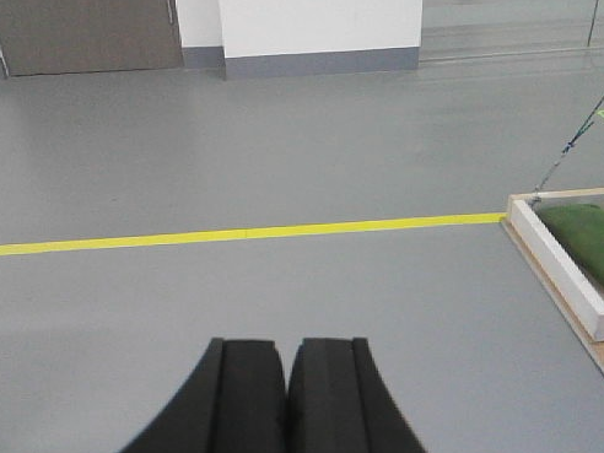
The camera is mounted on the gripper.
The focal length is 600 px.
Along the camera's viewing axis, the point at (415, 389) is 125.7 centimeters out.
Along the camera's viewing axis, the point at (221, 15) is 281.3 centimeters out.
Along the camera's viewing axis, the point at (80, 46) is 308.3 centimeters out.
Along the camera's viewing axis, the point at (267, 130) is 242.1 centimeters out.
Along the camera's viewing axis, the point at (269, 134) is 239.6 centimeters out.
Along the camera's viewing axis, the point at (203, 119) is 255.3 centimeters out.
